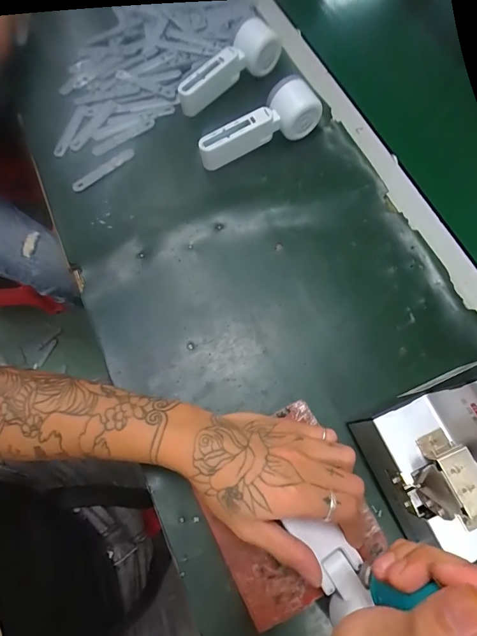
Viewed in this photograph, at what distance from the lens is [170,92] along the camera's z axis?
0.53 m

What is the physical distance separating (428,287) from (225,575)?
0.37m

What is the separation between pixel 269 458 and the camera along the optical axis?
27.8 cm

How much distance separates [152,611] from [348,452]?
0.37 m

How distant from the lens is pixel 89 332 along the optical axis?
128.0cm

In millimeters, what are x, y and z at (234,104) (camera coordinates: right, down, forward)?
(-7, -344, 582)

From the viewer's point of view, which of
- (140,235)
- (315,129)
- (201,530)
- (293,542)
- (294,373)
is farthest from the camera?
(315,129)

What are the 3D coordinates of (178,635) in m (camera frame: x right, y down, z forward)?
(-0.075, 0.397, 0.453)

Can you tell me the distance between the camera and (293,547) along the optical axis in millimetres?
279

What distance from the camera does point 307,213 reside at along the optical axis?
458 mm

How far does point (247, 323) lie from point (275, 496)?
0.658 feet

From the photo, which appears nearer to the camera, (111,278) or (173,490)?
(173,490)

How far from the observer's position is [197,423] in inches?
12.05

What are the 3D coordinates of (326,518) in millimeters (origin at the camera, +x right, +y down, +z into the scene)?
(64, 145, 263)

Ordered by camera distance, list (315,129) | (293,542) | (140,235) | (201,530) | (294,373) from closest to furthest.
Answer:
(293,542), (201,530), (294,373), (140,235), (315,129)

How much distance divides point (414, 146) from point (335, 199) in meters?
0.41

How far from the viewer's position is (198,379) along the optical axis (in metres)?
0.40

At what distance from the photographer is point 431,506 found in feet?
0.93

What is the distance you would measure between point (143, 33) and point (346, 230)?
1.415 feet

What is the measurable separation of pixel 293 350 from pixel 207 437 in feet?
0.51

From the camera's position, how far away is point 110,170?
0.49 metres

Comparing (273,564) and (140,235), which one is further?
(140,235)

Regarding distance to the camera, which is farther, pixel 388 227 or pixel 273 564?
pixel 388 227
